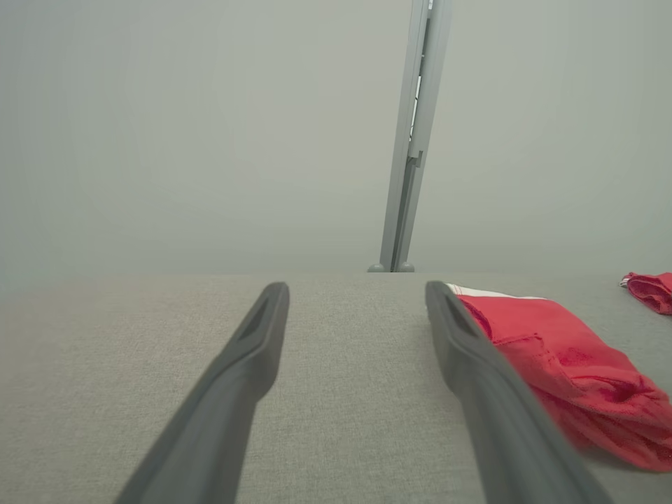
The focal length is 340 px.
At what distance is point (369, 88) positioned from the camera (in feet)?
2.201

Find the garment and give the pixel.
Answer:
[566,364]

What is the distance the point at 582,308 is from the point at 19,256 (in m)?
1.029

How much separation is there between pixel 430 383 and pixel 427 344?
52 millimetres

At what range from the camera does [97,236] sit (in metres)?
0.735

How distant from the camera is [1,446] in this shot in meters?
0.214

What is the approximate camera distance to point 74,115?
64.5 centimetres

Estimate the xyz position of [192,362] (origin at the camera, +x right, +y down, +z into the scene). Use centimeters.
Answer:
(-11.8, 9.3, 28.8)

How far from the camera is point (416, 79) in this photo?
67.5 centimetres

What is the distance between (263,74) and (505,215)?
61.1 centimetres

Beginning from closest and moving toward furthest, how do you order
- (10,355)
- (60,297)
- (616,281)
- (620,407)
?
(620,407) → (10,355) → (60,297) → (616,281)

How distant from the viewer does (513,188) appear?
0.774m

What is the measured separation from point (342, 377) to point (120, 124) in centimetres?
64.8

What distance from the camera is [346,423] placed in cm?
23.6

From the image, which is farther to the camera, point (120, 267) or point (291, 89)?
point (120, 267)

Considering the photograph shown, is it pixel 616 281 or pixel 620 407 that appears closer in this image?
pixel 620 407

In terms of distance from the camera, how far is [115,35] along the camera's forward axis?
60.5 centimetres

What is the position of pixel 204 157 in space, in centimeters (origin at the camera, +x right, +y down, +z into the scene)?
(-25.4, -18.4, 69.2)
